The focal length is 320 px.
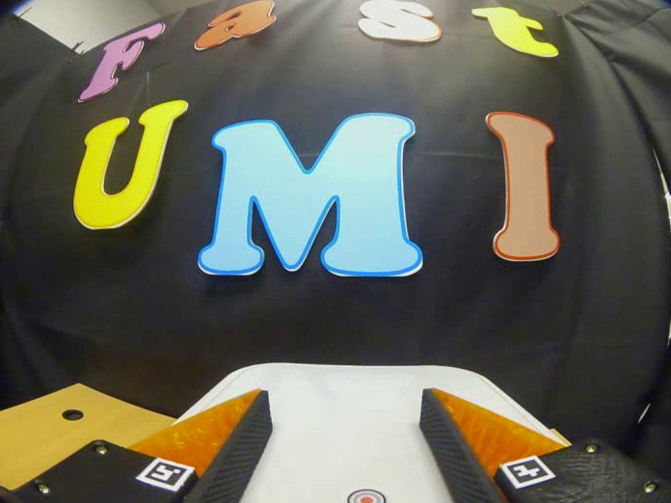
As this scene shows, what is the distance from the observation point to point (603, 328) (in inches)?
16.26

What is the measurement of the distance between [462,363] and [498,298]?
142 mm

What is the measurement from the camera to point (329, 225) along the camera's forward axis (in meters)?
0.45

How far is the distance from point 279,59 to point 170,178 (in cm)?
34.8

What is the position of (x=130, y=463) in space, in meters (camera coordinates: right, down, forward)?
(-0.063, 0.070, 0.054)

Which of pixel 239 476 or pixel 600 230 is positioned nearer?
pixel 239 476

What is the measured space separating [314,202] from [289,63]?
357 mm

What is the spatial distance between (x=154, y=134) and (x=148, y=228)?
22.0cm

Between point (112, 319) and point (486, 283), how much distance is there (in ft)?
2.34

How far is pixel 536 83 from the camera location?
1.484 ft

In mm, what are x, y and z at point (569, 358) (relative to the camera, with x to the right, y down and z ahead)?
(467, 236, 445)

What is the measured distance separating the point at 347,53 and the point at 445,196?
0.39 m

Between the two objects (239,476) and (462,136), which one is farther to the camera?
(462,136)

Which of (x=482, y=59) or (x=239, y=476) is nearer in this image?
(x=239, y=476)

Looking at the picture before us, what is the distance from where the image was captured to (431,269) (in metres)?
0.45

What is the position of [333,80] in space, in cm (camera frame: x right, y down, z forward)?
(-0.7, -36.0, 48.6)

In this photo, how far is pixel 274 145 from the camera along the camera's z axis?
47.3 cm

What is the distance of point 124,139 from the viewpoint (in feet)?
1.67

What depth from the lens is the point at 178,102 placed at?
19.96 inches

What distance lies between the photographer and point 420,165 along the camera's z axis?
0.45m

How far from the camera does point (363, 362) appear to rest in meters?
0.46
